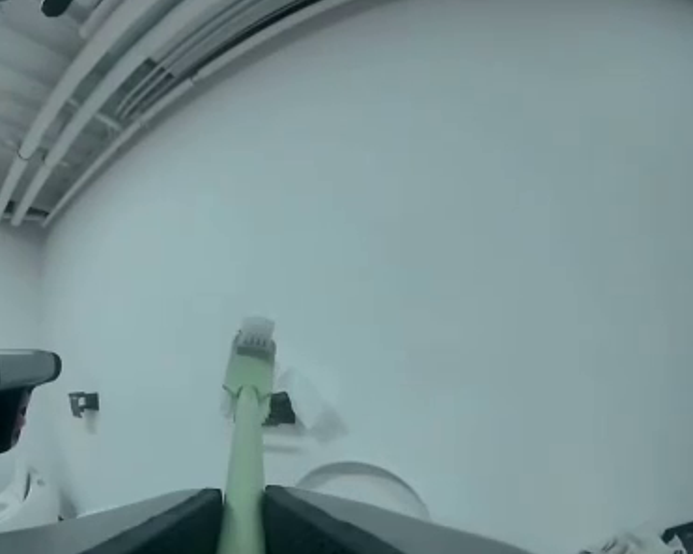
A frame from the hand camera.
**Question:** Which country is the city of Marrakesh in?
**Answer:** Morocco

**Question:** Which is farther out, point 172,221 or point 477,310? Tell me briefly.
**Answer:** It's point 172,221.

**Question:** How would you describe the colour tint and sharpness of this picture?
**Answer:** The picture is soft and slightly blurry, with a cool bluish-green tint.

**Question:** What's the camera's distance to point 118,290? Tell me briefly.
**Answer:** Estimated at 1.093 metres.

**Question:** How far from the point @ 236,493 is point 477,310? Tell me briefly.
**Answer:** Straight line: 0.702 metres.

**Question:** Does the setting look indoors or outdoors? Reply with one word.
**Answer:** Indoors

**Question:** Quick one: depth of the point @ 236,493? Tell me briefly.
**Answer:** It's roughly 0.083 metres from the lens.

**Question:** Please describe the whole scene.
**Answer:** A gripper at the bottom of the view holds a long pale green handle with a whitish, bristly-looking end, in front of a large, plain pale surface. A few dark and white items are scattered around the lower part, along with a pale round shape near the gripper. Long pipes or rails run across the upper left corner.

